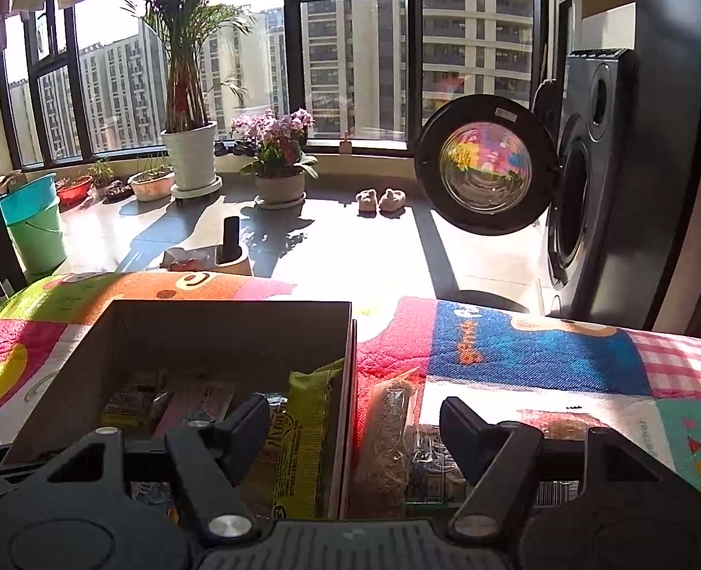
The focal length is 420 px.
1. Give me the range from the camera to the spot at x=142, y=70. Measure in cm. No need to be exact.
about 246 cm
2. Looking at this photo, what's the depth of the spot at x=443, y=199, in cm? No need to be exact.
about 143 cm
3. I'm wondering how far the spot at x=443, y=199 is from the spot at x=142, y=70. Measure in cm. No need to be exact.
about 244 cm
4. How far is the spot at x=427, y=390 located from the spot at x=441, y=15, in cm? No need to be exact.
about 217 cm
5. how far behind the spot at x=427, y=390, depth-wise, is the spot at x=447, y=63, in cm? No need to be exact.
about 166 cm
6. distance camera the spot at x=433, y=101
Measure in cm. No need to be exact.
about 211 cm
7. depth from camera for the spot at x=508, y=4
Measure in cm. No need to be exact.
about 171 cm
